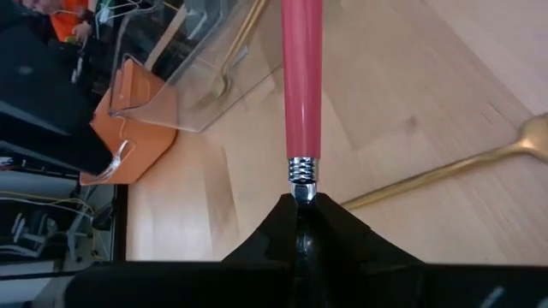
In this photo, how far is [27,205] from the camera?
11.397ft

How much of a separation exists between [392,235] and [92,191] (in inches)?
179.89

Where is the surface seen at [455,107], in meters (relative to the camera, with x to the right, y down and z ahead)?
(0.107, -0.030, 0.165)

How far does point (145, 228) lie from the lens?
427mm

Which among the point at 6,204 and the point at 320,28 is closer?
the point at 320,28

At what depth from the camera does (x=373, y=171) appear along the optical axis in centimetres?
19.1

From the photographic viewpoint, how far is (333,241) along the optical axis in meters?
0.074

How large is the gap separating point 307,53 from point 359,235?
2.71 inches

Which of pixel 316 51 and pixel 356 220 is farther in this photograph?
pixel 316 51

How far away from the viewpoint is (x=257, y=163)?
0.278 meters

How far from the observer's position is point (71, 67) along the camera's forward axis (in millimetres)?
1813

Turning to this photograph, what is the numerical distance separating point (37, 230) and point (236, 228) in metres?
4.238

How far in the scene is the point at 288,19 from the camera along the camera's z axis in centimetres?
10.6

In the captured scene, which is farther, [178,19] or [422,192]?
[178,19]

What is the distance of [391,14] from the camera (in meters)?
0.209

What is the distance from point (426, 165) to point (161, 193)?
36.4 cm

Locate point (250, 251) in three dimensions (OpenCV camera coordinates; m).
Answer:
(-0.006, 0.021, 0.062)

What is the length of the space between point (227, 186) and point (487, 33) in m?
0.252

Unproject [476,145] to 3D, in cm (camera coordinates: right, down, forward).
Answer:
(11.1, -0.6, 15.3)

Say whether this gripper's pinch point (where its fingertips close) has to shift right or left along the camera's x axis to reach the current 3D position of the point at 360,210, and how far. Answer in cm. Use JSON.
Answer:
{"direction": "right", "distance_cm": 4.8}

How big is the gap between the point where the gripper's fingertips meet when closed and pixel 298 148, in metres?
0.023

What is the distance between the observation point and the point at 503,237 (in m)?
0.137

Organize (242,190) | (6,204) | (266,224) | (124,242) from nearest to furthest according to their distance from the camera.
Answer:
(266,224)
(242,190)
(124,242)
(6,204)

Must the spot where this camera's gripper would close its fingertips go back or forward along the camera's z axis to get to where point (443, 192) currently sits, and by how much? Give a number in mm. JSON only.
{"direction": "forward", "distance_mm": 50}

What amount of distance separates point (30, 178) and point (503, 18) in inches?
201.82

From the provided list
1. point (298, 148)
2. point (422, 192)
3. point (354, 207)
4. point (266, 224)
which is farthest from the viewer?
point (354, 207)

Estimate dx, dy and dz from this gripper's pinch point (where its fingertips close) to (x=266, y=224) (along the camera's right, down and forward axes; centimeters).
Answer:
(-1.3, 0.0, -3.2)
